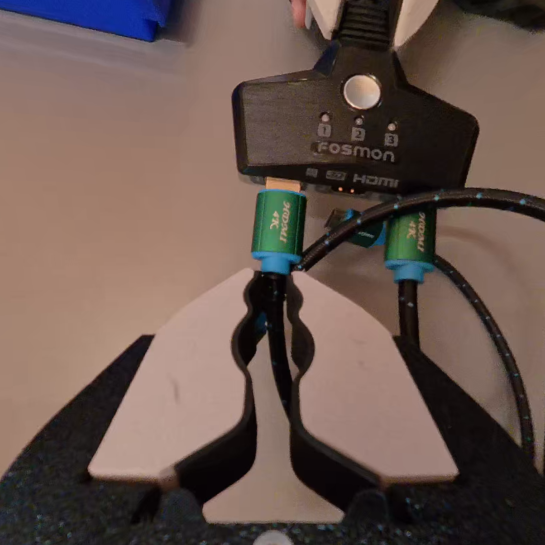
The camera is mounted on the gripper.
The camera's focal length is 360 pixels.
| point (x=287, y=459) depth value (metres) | 0.244 |
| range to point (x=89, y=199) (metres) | 0.275 |
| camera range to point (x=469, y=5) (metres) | 0.282 |
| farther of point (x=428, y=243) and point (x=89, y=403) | point (x=428, y=243) |
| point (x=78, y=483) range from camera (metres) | 0.059 |
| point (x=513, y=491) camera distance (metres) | 0.057 |
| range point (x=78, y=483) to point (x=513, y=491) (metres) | 0.073 |
